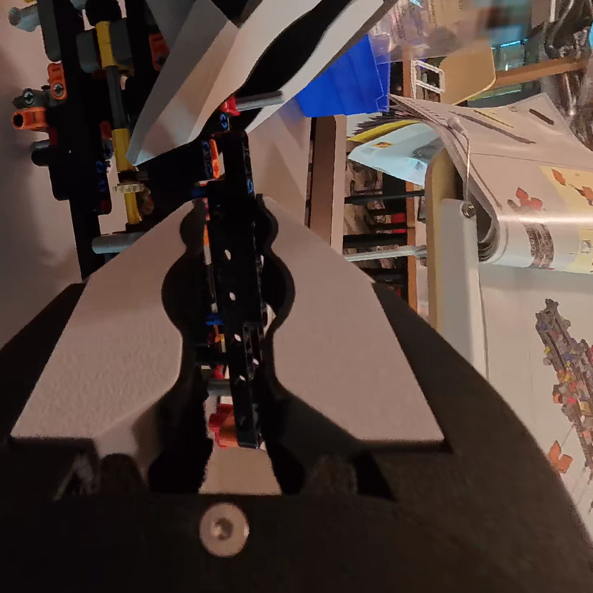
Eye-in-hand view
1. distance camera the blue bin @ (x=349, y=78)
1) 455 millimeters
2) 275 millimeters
1) 455 millimeters
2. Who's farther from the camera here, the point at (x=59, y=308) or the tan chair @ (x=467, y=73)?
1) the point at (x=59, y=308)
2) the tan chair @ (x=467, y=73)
2) the tan chair @ (x=467, y=73)
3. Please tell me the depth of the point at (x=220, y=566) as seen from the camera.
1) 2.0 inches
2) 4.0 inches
1) 2.0 inches
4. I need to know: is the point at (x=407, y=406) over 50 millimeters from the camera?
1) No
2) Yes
2) Yes
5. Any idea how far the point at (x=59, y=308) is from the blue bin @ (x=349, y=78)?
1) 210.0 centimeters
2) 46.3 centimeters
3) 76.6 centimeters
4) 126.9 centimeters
2) 46.3 centimeters
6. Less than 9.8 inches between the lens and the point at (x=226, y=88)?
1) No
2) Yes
2) Yes
